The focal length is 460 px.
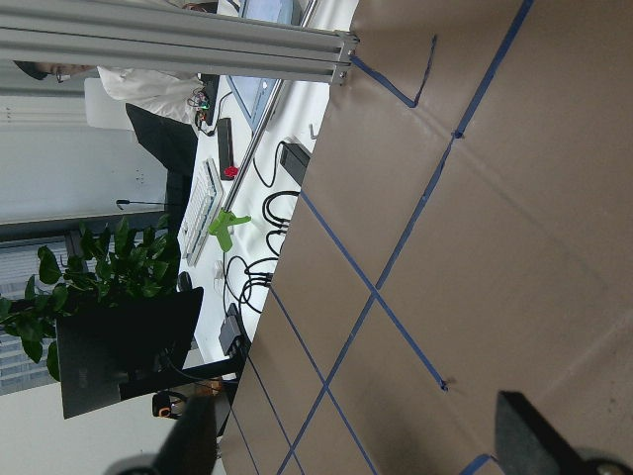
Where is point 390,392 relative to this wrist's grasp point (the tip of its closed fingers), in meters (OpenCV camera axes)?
(0.089, 0.160, 0.488)

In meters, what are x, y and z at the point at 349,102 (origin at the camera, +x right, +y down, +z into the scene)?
(0.043, -0.189, 0.644)

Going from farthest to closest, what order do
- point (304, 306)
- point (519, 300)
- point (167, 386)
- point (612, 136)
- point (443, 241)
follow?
point (167, 386), point (304, 306), point (443, 241), point (519, 300), point (612, 136)

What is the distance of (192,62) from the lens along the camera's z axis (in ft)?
1.703

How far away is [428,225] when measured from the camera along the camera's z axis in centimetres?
54.7

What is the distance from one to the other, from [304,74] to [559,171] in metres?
0.338

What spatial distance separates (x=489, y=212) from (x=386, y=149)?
172 millimetres

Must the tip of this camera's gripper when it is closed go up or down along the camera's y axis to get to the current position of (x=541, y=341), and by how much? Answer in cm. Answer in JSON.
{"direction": "down", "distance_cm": 4.3}

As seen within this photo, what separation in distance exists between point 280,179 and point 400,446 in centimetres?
57.6

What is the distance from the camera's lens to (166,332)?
3.733ft

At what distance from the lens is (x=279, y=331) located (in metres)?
0.926

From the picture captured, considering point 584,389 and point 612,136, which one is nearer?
point 612,136

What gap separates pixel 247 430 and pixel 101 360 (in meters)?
0.393

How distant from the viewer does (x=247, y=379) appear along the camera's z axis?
1.108 m

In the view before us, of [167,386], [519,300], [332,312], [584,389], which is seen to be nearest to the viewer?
[584,389]

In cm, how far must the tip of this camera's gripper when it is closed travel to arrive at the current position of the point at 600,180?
33.0

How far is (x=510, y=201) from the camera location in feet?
1.484

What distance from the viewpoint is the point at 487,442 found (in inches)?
20.23

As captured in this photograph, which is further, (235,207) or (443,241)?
(235,207)

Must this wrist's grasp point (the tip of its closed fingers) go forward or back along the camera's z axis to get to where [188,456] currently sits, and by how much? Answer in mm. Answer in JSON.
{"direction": "back", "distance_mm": 44}

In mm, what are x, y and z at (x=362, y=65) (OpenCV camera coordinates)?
(58, -227, 609)

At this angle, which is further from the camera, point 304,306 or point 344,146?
point 304,306

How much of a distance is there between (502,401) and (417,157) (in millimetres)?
440

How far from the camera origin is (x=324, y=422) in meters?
0.813

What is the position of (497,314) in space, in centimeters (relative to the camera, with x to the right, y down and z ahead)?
(18.7, 8.0, 48.0)

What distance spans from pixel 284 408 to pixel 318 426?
0.136 metres

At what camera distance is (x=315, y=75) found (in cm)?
60.8
